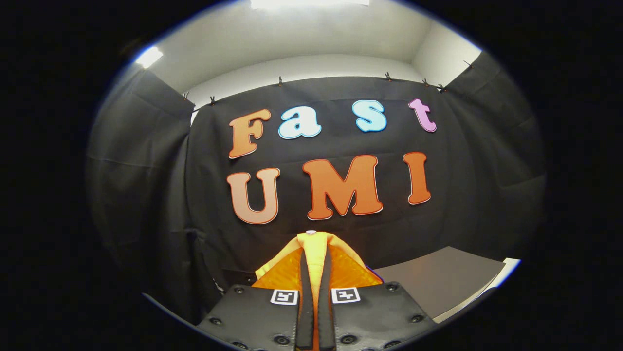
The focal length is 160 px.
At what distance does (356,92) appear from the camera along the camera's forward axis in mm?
925

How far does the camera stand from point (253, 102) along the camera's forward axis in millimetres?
986

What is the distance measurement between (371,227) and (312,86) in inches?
44.74

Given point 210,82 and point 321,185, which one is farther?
point 210,82

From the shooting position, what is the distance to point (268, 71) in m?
1.143

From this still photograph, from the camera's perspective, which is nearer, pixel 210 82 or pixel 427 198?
pixel 427 198

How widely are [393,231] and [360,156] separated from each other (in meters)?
0.501

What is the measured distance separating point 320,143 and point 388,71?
3.923ft

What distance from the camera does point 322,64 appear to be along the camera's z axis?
110.7cm

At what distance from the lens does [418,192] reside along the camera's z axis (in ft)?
2.560

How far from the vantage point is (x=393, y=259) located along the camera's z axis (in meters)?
0.716

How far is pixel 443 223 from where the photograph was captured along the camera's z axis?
2.402ft

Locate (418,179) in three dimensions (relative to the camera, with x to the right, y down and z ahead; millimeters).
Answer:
(601, -19, 791)

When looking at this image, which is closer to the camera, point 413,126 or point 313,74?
point 413,126

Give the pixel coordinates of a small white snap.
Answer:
(311, 232)

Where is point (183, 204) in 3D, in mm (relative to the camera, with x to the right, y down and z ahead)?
(-824, 165, 733)

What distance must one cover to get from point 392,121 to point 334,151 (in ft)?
1.488

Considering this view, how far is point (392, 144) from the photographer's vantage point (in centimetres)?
82.7
